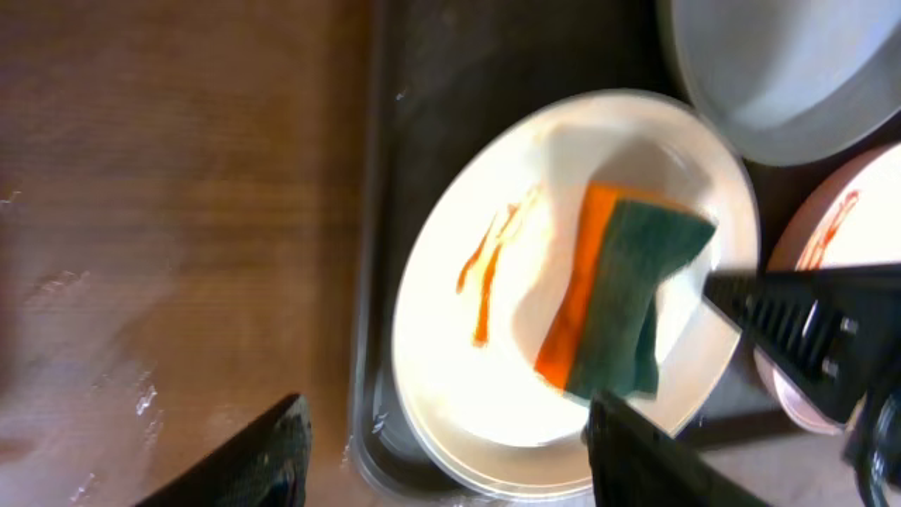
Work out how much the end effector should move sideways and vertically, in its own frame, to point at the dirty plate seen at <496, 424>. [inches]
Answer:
Right: 0.9 inches, down: 4.0 inches
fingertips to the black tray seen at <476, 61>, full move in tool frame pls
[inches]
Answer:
Right: 0.4 inches, up: 2.4 inches, forward: 4.8 inches
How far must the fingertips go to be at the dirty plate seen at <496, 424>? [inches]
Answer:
~5.6 inches
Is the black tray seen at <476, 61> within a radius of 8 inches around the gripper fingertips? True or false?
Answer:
True
